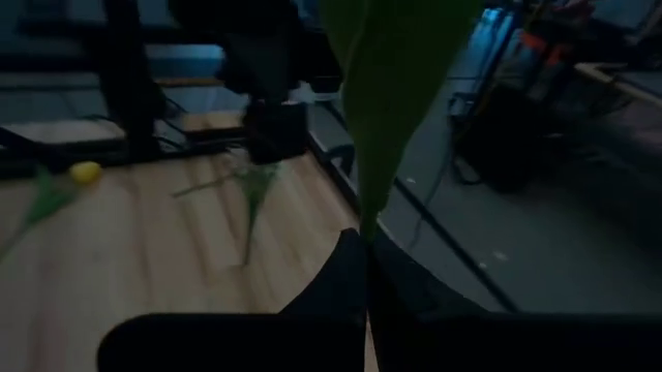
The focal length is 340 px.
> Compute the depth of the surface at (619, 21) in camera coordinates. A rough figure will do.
approximately 2.6 m
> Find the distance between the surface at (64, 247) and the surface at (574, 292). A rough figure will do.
approximately 2.2 m
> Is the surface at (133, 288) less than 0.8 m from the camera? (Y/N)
Y
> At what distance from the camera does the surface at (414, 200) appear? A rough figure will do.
approximately 2.1 m
